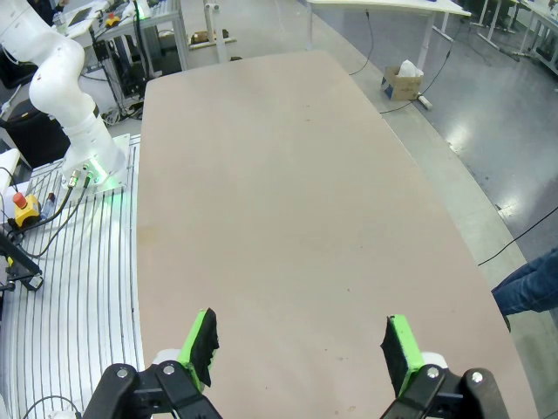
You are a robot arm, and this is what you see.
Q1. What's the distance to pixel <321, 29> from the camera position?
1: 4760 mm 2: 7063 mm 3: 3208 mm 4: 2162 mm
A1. 3

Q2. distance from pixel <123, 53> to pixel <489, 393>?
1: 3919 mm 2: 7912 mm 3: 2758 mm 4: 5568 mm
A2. 3

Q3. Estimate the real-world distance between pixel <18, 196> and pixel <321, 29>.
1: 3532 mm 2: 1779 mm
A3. 1

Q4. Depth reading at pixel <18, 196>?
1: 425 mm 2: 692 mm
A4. 2

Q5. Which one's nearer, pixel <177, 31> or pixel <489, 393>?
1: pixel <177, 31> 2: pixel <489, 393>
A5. 2

